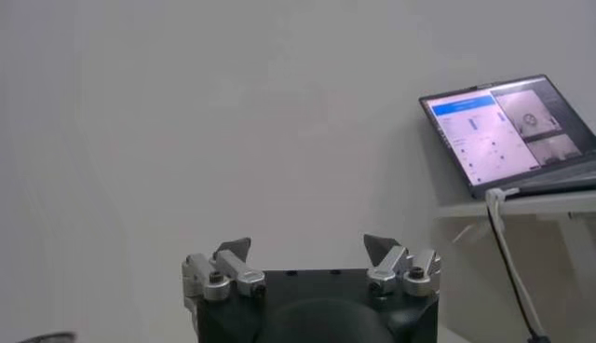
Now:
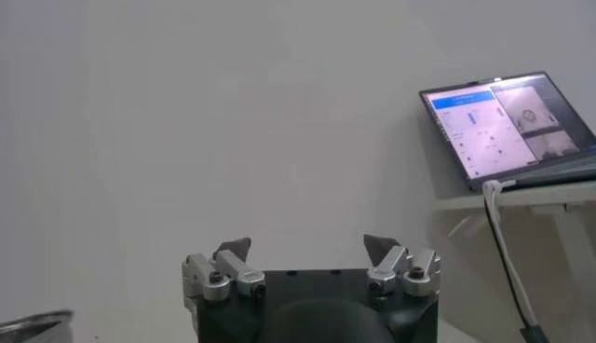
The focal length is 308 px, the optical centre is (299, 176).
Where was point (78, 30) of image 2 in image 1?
[78, 45]
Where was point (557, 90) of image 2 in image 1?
[558, 93]
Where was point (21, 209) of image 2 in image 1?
[24, 225]
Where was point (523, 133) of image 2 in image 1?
[525, 138]
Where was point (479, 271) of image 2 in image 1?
[483, 278]
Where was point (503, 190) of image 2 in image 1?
[506, 198]
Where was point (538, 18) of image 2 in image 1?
[537, 20]
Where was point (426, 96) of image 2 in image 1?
[427, 102]
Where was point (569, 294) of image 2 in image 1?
[576, 300]
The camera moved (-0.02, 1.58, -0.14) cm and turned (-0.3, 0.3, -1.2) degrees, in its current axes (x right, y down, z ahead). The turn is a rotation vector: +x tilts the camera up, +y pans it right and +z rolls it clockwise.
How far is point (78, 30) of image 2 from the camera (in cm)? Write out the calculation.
Match in image 1: (78, 45)
Lens distortion: small
Corrected for the turn = (78, 45) rotated by (0.3, -0.3, 1.2) degrees = (78, 38)
Parallax in y = 38 - 30 = 8 px, too small to triangulate
Depth by eye ≈ 58.8 cm
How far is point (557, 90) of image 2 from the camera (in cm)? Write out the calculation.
Match in image 1: (558, 93)
Lens distortion: small
Corrected for the turn = (558, 93) rotated by (0.3, -0.3, 1.2) degrees = (557, 97)
Parallax in y = 97 - 90 = 7 px, too small to triangulate
Depth by eye ≈ 68.7 cm
